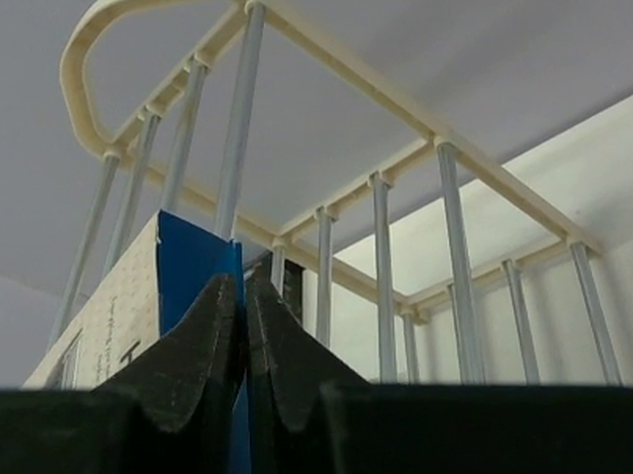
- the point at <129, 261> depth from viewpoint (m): 0.20
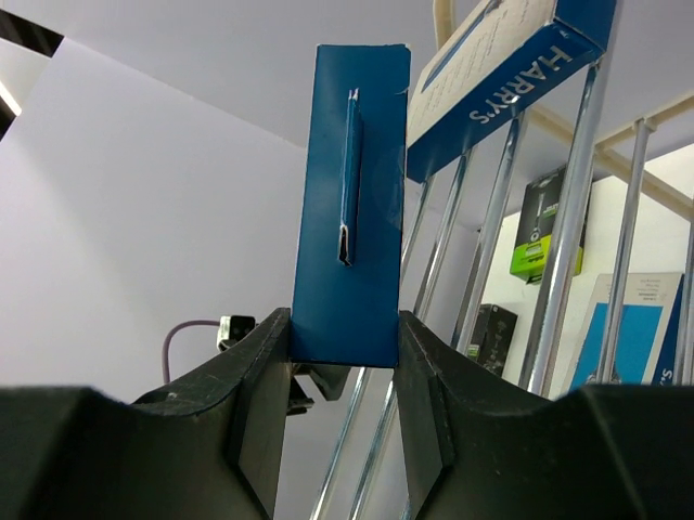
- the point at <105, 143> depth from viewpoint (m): 0.80
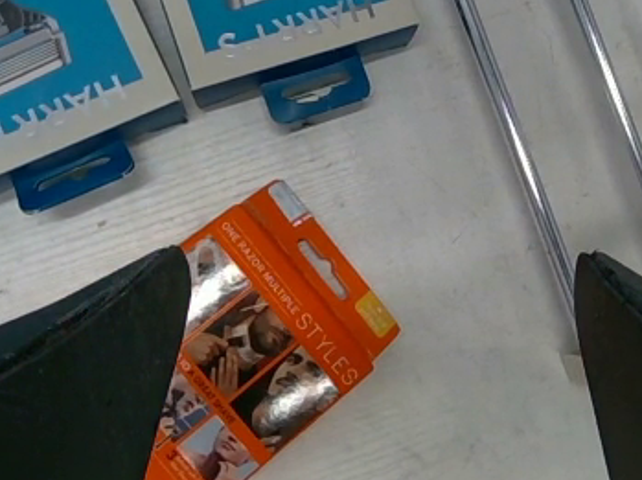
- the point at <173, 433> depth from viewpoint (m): 0.32
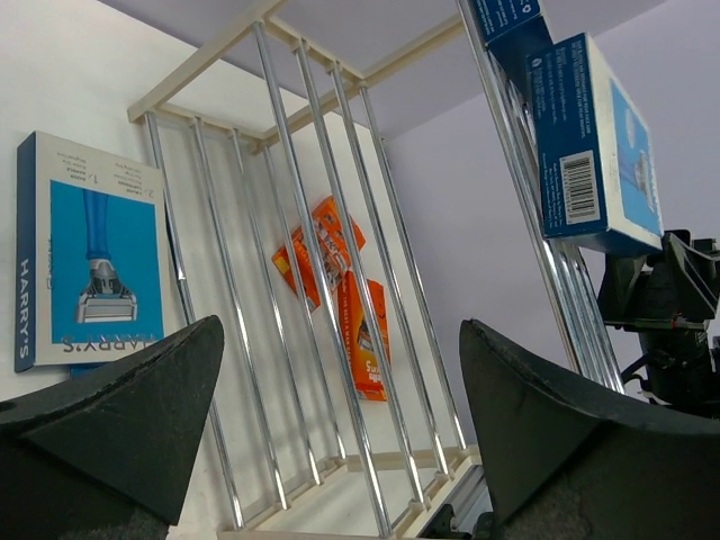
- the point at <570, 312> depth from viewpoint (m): 0.26
